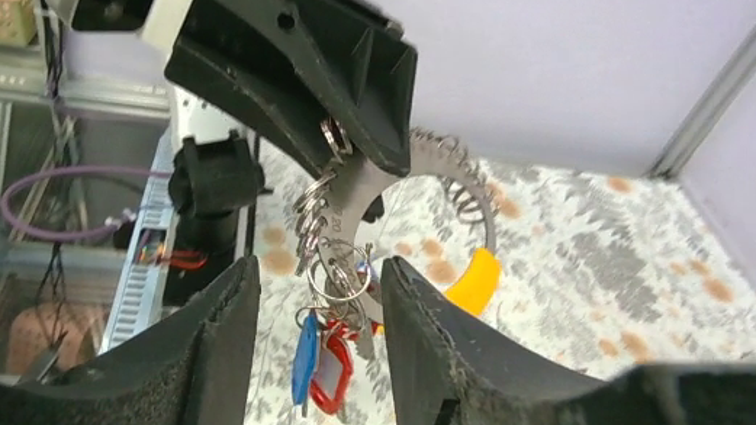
If this photo were rotated 180 degrees, would the yellow tag at (472, 292) end up to the left or right of the red tag at (334, 372)?
a: right
b: left
=> b: left
In a swap of the blue tag at (308, 345) and the yellow tag at (472, 292), is the yellow tag at (472, 292)'s trip across the image toward the left or right?
a: left
b: right
=> a: left
